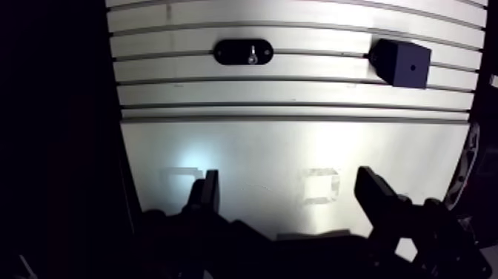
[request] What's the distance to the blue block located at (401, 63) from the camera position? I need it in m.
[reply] 0.410 m
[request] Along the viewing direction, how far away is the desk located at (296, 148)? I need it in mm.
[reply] 564 mm
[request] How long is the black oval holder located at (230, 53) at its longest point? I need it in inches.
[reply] 4.2 in
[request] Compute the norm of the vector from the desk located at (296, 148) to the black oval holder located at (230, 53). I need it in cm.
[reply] 23.0 cm
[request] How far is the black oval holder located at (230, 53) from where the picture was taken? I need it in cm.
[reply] 47.5 cm
